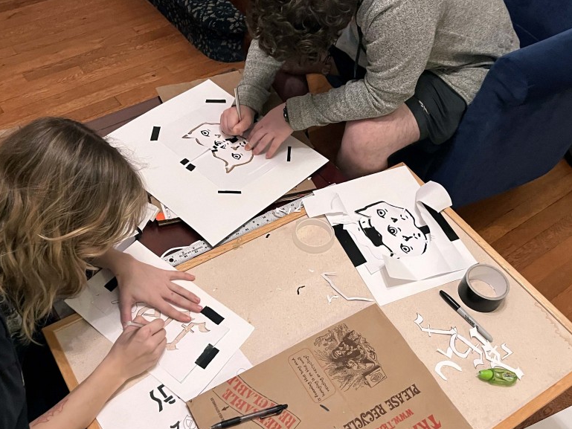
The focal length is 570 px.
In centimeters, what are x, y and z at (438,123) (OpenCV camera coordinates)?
(39, -23, 147)

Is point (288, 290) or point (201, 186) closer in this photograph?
point (288, 290)

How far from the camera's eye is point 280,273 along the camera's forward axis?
1092mm

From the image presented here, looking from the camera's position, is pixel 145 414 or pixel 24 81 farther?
pixel 24 81

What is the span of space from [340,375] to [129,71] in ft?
5.47

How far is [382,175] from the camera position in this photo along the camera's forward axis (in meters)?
1.30

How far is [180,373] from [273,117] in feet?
2.30

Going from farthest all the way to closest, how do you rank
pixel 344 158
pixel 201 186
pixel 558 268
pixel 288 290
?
pixel 558 268 > pixel 344 158 > pixel 201 186 > pixel 288 290

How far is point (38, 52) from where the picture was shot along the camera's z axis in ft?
7.34

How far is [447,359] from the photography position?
3.27 feet

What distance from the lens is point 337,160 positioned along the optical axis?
1.62 metres

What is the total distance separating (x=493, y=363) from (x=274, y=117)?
750 millimetres

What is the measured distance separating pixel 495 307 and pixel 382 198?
1.08ft

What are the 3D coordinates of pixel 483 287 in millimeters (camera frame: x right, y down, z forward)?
(373, 138, 1093)

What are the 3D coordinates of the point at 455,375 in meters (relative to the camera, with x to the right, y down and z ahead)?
(0.29, 0.27, 0.98)

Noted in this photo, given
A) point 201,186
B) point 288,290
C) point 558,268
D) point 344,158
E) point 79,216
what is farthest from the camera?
point 558,268

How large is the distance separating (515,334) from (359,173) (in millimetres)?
625

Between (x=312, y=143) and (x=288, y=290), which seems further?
(x=312, y=143)

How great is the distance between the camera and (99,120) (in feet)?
4.87

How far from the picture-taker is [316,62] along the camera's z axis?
1294mm

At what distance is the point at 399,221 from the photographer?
3.96 feet

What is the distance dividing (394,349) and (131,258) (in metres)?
0.50

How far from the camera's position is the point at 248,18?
124cm
